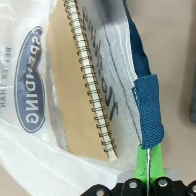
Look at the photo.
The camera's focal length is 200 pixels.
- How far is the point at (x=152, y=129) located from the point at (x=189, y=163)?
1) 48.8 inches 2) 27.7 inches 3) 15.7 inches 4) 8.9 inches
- 4
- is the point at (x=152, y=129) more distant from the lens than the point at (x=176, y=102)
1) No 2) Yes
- 1
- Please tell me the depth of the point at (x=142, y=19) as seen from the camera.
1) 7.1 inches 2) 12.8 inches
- 2
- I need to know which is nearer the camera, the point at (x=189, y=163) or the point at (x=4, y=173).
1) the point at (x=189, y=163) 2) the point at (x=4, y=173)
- 1
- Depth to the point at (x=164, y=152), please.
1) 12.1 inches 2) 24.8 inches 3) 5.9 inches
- 1
